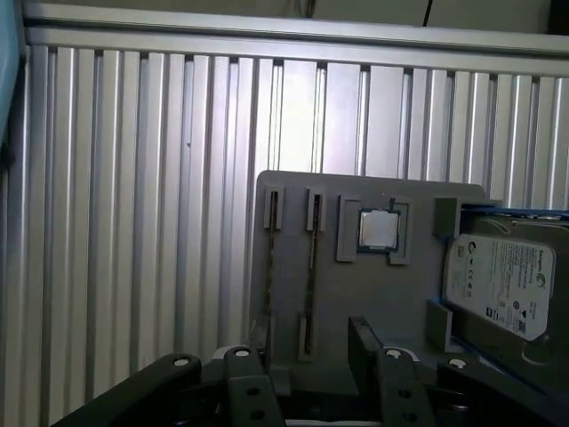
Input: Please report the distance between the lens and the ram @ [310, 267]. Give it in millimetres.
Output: 308mm from the camera.
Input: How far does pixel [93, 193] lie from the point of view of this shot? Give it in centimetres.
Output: Estimated at 31.2cm.
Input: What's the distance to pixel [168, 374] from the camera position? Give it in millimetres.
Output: It's roughly 95mm from the lens.
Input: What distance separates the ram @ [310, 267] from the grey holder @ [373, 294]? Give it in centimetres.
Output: I'd say 6.2cm.
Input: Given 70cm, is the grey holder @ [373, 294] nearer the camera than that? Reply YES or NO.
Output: YES.
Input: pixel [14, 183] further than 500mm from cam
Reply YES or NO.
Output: NO.
